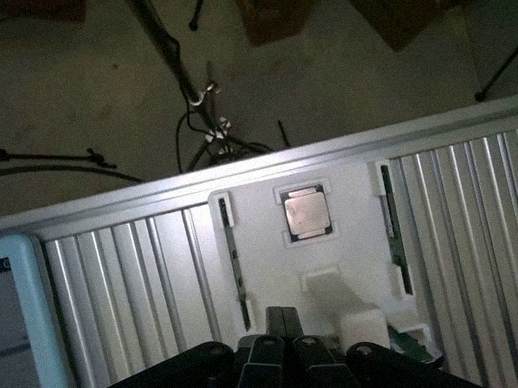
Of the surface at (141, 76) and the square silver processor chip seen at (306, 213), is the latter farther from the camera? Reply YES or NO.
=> NO
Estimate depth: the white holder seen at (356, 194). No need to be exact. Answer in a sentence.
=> Measured from the camera, the white holder seen at (356, 194) is 34 cm away.
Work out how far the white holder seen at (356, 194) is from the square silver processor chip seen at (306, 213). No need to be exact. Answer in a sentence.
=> In the real scene, the white holder seen at (356, 194) and the square silver processor chip seen at (306, 213) are separated by 6 cm, point to point.
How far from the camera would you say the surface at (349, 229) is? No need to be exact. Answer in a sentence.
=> From the viewpoint of this photo, the surface at (349, 229) is 34 cm away.
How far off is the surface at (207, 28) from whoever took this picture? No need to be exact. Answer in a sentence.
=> The estimated depth of the surface at (207, 28) from the camera is 121 cm.
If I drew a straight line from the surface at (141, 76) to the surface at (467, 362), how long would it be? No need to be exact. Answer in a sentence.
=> The straight-line distance between the surface at (141, 76) and the surface at (467, 362) is 126 cm.
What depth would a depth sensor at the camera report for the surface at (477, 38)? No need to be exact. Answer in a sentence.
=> Looking through the camera, the surface at (477, 38) is about 121 cm away.
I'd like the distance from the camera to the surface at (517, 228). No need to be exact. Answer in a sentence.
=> In this image, the depth of the surface at (517, 228) is roughly 36 cm.
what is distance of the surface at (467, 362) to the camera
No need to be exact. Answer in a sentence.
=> The distance between the lens and the surface at (467, 362) is 35 cm.
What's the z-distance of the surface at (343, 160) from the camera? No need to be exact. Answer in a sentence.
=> From the lens, the surface at (343, 160) is about 35 cm away.
